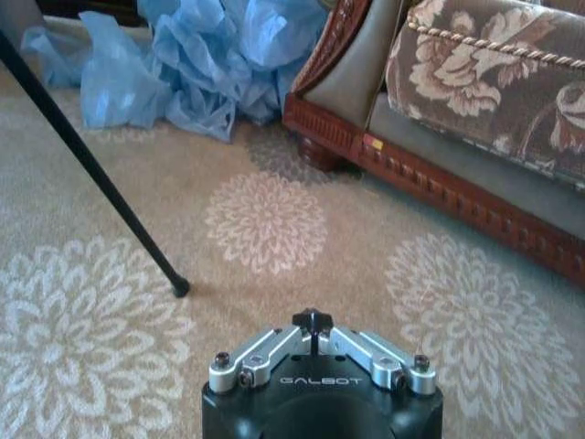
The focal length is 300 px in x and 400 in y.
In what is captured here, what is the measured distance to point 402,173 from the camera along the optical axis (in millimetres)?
830

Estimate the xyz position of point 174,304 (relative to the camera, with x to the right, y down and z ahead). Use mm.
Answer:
(-241, 121, 583)

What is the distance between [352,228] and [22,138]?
0.930m

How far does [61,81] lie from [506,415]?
1444 millimetres

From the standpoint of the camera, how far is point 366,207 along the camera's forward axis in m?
0.911

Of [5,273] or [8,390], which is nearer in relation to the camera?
[8,390]

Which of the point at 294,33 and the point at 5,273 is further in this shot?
the point at 294,33

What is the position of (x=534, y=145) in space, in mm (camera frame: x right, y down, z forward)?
(491, -117, 609)

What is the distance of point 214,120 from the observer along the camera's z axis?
99.7 cm

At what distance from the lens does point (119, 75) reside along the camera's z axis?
35.20 inches

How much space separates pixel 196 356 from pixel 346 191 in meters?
0.594

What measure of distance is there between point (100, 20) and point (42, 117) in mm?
281

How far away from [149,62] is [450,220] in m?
1.011

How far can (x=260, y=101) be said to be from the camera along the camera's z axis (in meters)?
1.058

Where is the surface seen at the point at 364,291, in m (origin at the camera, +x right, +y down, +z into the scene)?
(0.159, 0.123, 0.700)

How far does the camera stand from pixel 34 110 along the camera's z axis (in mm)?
905

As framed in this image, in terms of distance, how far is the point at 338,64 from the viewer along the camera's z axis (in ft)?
2.692

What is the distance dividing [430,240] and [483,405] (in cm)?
36.8

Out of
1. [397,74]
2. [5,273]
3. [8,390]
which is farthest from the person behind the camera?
[397,74]

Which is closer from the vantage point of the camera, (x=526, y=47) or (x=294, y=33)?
(x=526, y=47)

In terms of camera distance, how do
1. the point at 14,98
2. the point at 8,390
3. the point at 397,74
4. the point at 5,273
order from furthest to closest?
the point at 14,98 → the point at 397,74 → the point at 5,273 → the point at 8,390

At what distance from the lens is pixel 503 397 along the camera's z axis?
1.942 feet

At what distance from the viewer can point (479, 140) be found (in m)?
0.658
